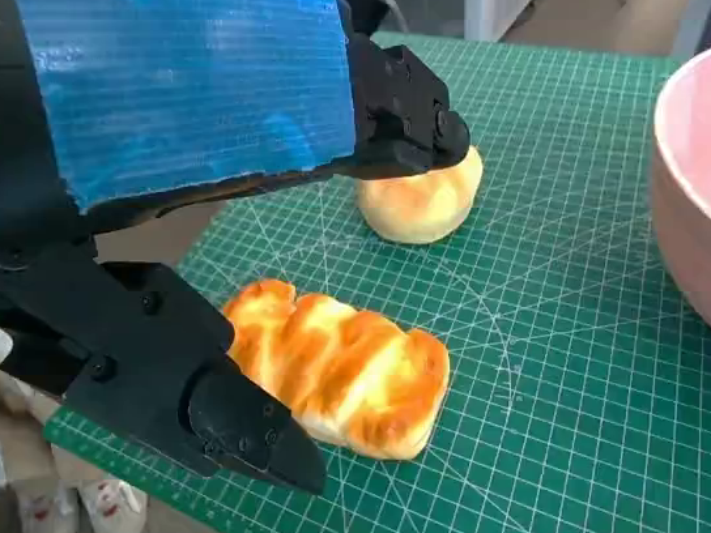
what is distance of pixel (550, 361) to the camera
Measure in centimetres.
25.2 cm from the camera.
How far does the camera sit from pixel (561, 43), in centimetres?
It's roughly 160.2 cm from the lens.
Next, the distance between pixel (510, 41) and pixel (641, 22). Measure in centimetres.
Best guess: 42.6 cm.
